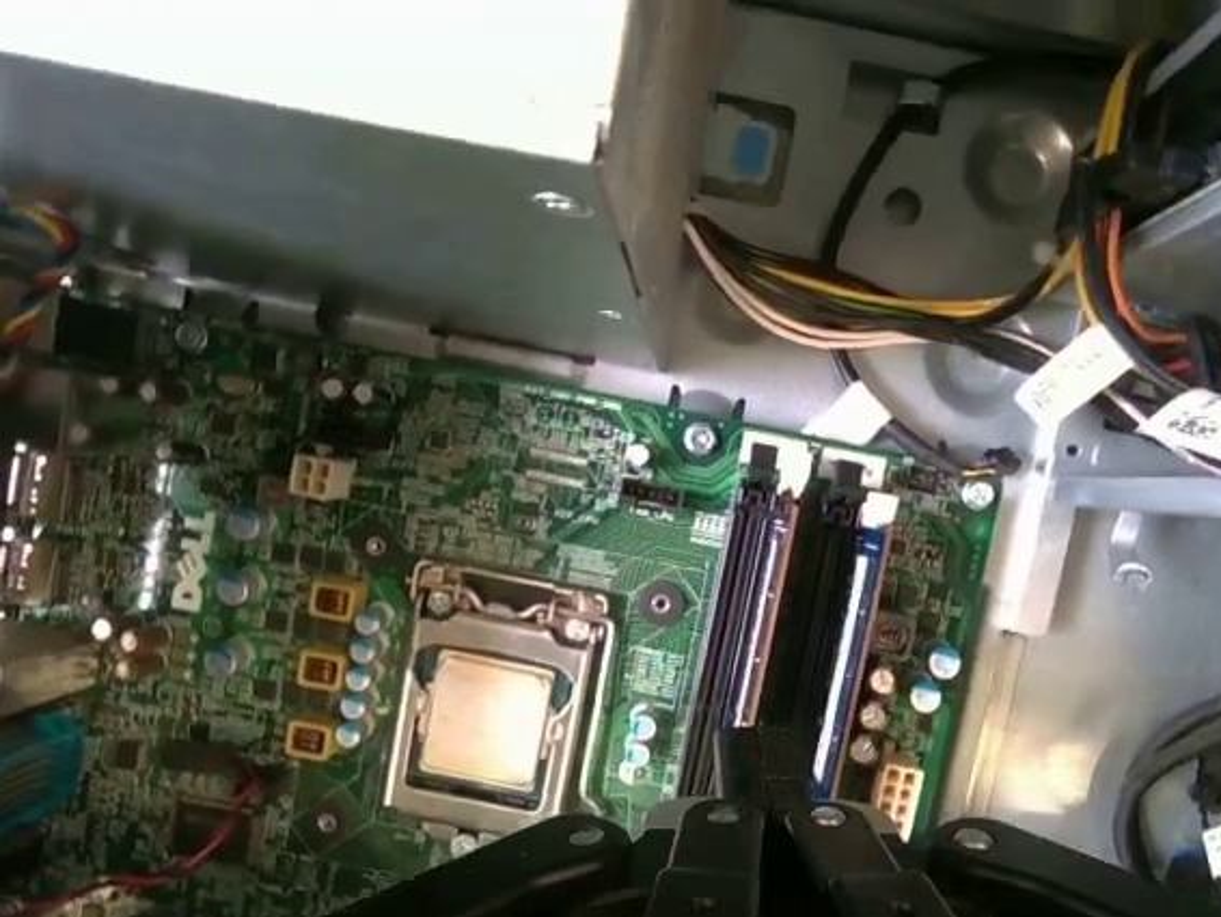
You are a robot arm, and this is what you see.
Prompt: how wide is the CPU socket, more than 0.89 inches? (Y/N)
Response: Y.

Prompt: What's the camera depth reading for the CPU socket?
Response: 9 inches.

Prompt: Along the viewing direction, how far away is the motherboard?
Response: 9 inches.

